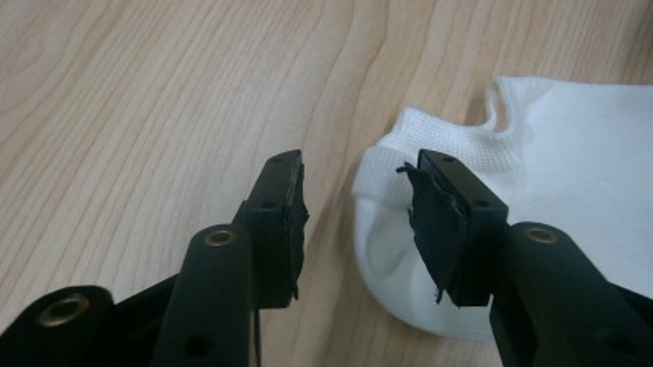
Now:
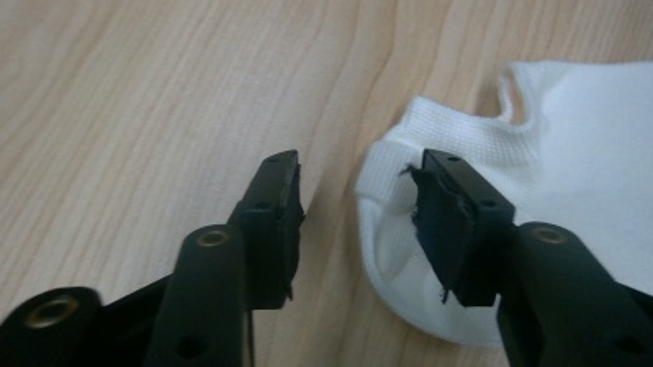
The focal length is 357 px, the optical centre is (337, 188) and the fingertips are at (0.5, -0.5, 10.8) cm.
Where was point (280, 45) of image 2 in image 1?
[283, 33]
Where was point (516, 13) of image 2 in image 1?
[491, 27]
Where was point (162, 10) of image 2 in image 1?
[174, 0]
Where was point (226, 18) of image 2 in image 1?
[233, 8]
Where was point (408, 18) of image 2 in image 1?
[400, 10]
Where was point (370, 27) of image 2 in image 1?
[365, 18]
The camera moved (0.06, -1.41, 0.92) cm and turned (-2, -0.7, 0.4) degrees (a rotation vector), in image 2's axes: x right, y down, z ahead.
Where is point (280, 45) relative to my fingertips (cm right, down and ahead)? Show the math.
Same point in image 1: (283, 33)
Lens distortion: small
Without the rotation = (283, 33) rotated by (2, 0.7, -0.4) degrees = (285, 19)
Parallax in y = 19 - 45 = -26 px
Pixels from centre = 19 - 188 = -169 px
Depth = (focal length * move down - pixels from centre * move ahead) / parallax = (357 * (-1.41) - (-169) * 0.92) / (-26) = (-503.37 - (-155.48)) / (-26) = -347.89 / (-26) = 13.4 cm
Right of the camera = (x - centre x) * depth / focal length = (280 - 337) * 13.4 / 357 = -2.1 cm
Down from the camera = (y - centre y) * depth / focal length = (45 - 188) * 13.4 / 357 = -5.4 cm
From the fingertips = (right, down, depth) - fingertips = (-2.1, -5.4, 13.4) - (0.5, -0.5, 10.8) = (-2.6, -4.9, 2.6) cm
Between the fingers? no
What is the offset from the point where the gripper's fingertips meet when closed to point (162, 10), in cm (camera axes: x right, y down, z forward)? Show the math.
Same point in image 1: (174, 0)
Lens distortion: small
Without the rotation = (174, 0) rotated by (2, 0.7, -0.4) degrees = (175, -14)
Parallax in y = -14 - 10 = -24 px
Pixels from centre = -14 - 188 = -202 px
Depth = (focal length * move down - pixels from centre * move ahead) / parallax = (357 * (-1.41) - (-202) * 0.92) / (-24) = (-503.37 - (-185.84)) / (-24) = -317.53 / (-24) = 13.2 cm
Right of the camera = (x - centre x) * depth / focal length = (162 - 337) * 13.2 / 357 = -6.5 cm
Down from the camera = (y - centre y) * depth / focal length = (10 - 188) * 13.2 / 357 = -6.6 cm
From the fingertips = (right, down, depth) - fingertips = (-6.5, -6.6, 13.2) - (0.5, -0.5, 10.8) = (-7.0, -6.1, 2.4) cm
Between the fingers? no
